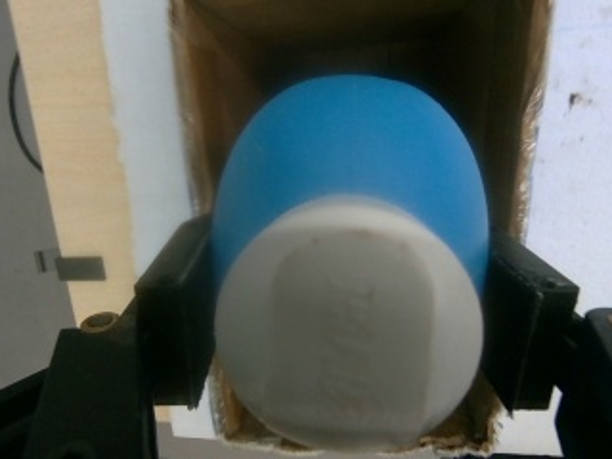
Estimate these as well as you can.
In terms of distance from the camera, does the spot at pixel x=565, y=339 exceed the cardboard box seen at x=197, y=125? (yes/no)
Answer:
No.
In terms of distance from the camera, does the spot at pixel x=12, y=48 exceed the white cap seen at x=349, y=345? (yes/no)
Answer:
Yes.
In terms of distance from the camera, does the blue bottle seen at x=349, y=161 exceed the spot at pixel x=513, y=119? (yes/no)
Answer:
No.
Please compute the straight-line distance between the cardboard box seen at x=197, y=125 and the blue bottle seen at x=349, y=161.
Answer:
7.2 centimetres.
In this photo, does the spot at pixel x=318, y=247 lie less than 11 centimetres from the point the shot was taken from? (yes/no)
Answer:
Yes.
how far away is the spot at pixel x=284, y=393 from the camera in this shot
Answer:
6.5 centimetres.
